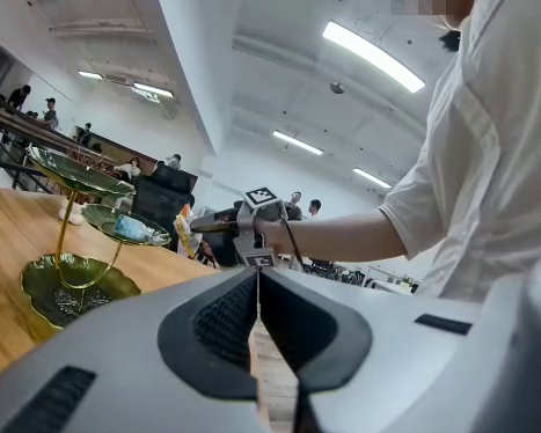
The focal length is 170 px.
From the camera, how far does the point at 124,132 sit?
3.629 m

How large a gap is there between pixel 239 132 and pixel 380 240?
5.001 meters

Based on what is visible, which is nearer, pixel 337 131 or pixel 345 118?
pixel 345 118

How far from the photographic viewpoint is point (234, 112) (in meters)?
3.954

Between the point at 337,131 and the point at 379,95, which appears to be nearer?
the point at 379,95

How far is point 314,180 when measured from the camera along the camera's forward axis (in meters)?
5.096

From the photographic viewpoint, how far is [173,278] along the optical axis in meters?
0.524

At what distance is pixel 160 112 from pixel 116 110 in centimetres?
148.2

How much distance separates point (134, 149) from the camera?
12.477ft

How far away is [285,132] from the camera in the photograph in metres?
4.132

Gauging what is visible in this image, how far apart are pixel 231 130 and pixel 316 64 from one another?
3.099 m

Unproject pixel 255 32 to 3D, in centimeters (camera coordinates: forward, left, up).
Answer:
(171.7, 15.5, 267.5)

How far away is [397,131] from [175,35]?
3.970 metres

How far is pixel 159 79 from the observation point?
9.720 ft

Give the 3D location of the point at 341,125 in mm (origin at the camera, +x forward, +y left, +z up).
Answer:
(3348, -1573, 1904)

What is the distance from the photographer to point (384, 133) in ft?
10.191

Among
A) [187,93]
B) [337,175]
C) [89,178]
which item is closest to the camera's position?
[89,178]
